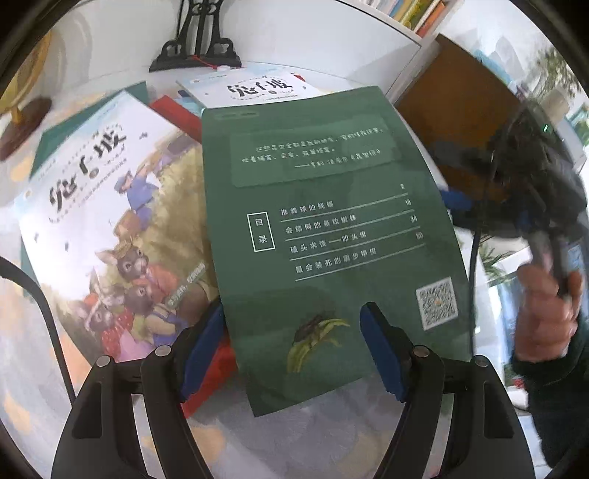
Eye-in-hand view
Estimate depth: the surface at (293,81).
23.6 cm
Range to the surface at (212,139)?
13.2 cm
How far is the dark green paperback book located at (331,228) away from the surface at (456,256)?
8.4 cm
